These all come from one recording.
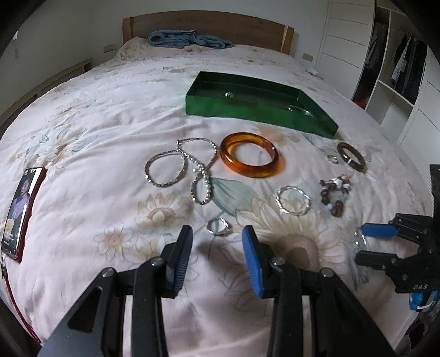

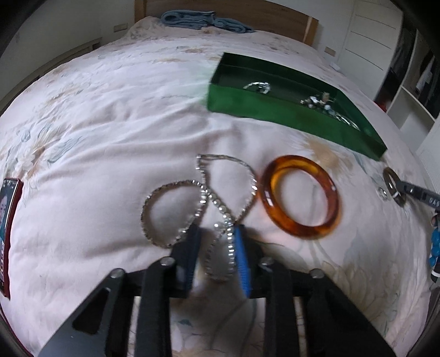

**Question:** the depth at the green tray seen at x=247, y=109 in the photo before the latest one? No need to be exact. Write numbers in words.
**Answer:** twenty-six centimetres

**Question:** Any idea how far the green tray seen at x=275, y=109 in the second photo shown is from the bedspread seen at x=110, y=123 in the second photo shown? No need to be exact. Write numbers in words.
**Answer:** nineteen centimetres

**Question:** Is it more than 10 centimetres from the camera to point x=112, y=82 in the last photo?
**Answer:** yep

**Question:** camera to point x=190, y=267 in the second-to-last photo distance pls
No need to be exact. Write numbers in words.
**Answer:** twelve centimetres

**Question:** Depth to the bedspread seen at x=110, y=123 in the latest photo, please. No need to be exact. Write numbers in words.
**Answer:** sixteen centimetres

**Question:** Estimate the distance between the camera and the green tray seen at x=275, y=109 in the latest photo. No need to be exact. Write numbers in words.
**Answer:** seventeen centimetres

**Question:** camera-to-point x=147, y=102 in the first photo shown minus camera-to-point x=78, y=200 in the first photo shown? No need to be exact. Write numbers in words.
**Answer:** fifteen centimetres

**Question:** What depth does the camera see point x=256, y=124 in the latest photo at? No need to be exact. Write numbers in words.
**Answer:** eighteen centimetres

